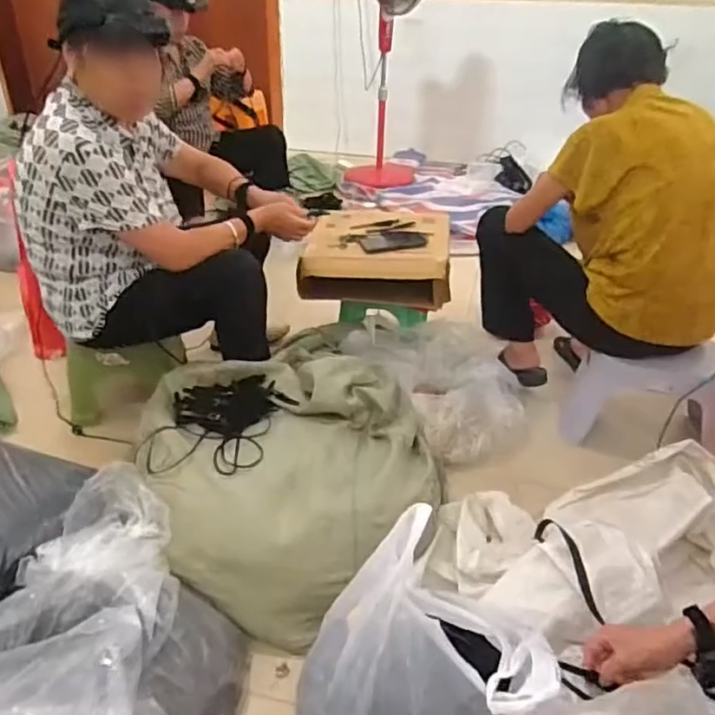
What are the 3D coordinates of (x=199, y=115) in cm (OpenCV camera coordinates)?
(-63.4, -96.6, 243.1)

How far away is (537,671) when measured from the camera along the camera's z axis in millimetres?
697

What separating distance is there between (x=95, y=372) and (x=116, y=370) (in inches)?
2.11

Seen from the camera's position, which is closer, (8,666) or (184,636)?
(8,666)

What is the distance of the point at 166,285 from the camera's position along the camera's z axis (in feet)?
4.375

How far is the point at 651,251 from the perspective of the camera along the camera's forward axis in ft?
4.024

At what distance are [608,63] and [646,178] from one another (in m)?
0.323

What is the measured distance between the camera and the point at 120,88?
1228 mm

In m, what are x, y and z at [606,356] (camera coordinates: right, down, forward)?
(0.597, -0.003, 1.462)

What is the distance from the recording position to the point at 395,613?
76.7 centimetres

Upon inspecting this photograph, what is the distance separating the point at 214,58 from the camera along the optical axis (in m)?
2.367

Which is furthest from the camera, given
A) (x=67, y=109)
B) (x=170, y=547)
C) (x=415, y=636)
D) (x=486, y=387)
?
(x=486, y=387)

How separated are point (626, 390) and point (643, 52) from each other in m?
0.729

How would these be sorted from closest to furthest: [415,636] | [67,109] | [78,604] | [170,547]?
[415,636]
[78,604]
[170,547]
[67,109]

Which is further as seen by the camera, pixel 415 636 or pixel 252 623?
pixel 252 623

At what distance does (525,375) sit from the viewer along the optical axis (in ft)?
5.257

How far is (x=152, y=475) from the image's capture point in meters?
1.119

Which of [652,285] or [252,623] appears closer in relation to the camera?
[252,623]

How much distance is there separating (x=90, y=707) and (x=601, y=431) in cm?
117.7

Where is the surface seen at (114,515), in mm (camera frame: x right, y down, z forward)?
(-436, 284, 1088)

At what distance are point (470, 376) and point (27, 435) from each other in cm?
109.2

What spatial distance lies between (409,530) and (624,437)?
86.8cm

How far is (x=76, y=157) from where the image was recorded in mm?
1115
